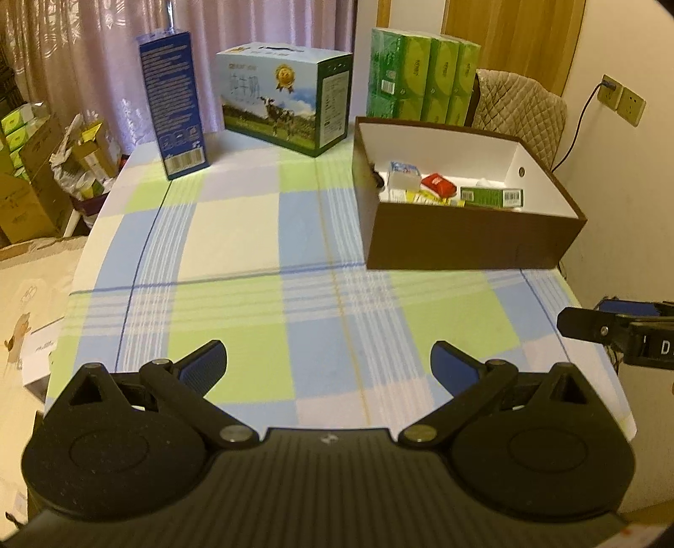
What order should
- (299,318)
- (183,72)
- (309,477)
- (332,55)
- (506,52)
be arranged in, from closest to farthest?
(309,477), (299,318), (183,72), (332,55), (506,52)

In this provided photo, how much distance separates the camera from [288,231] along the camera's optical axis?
47.3 centimetres

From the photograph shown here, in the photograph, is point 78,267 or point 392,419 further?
point 78,267

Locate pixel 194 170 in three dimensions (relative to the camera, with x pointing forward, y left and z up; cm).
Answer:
(56.8, 27.0, 19.4)

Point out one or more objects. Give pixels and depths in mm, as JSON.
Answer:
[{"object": "milk box", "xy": [287, 106], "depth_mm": 552}, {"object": "quilted chair", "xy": [520, 112], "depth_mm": 702}, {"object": "red packet", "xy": [438, 186], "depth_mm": 536}, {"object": "tall blue carton", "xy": [175, 101], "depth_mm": 446}, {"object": "blue-and-white pack", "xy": [405, 175], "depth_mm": 498}, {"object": "green carton", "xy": [491, 197], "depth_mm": 447}]

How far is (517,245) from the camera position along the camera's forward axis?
395 millimetres

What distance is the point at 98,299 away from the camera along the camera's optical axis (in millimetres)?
370

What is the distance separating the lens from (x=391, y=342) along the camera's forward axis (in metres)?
0.36

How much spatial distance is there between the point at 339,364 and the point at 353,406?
5.1 centimetres

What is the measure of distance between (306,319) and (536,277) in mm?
371

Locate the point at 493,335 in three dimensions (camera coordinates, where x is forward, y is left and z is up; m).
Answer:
(0.366, -0.215, -0.089)

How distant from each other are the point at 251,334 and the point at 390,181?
1.087ft

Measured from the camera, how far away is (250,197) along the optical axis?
522 mm

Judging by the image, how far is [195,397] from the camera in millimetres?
72

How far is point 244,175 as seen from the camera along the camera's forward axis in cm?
56.6

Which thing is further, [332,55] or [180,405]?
[332,55]

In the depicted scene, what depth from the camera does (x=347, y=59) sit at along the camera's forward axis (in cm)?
51.5

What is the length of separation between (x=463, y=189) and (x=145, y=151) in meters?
0.71
